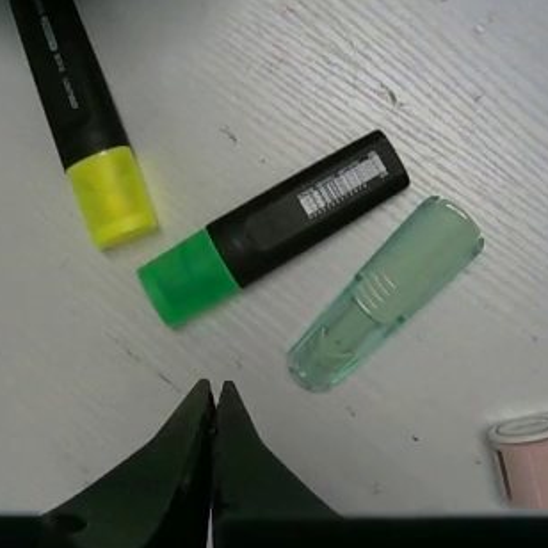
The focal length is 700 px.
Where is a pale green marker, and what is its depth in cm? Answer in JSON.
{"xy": [431, 248], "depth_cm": 24.5}
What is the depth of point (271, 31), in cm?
26.3
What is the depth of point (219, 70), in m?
0.267
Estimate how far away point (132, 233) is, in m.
0.268
